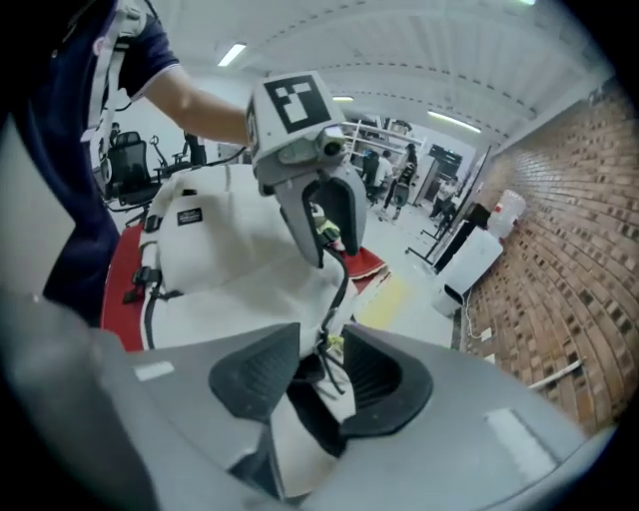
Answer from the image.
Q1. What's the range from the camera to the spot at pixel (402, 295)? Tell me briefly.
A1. The spot at pixel (402, 295) appears at a camera distance of 137.4 centimetres.

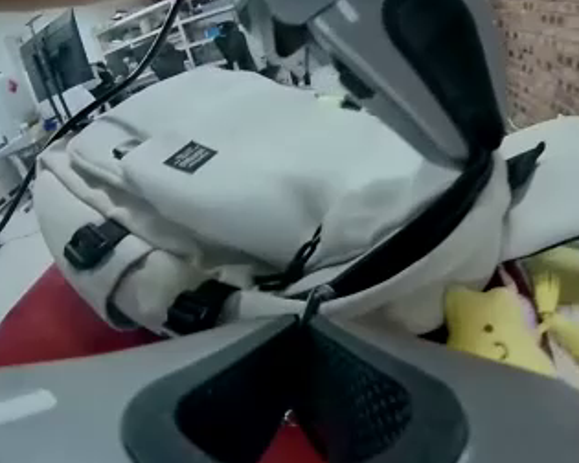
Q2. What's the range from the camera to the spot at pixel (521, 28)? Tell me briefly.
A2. The spot at pixel (521, 28) appears at a camera distance of 98.2 centimetres.

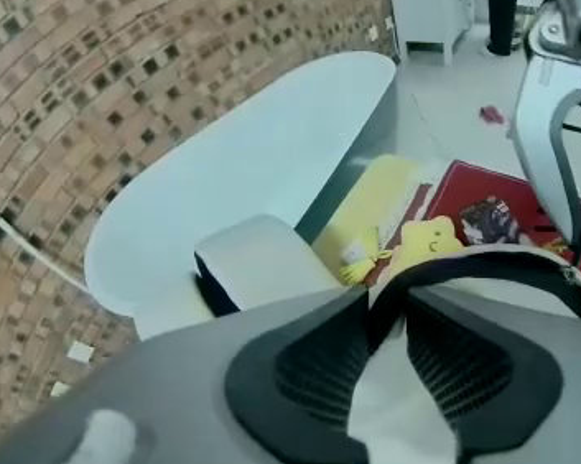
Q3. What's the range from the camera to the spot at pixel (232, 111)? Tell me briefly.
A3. The spot at pixel (232, 111) appears at a camera distance of 99.0 centimetres.

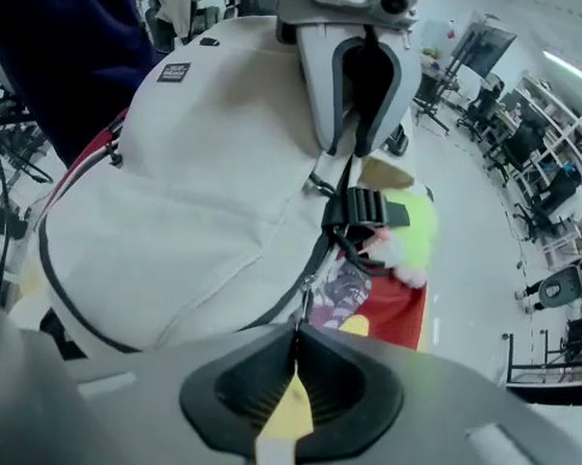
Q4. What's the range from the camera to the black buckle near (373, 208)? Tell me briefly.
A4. The black buckle near (373, 208) appears at a camera distance of 14.0 centimetres.

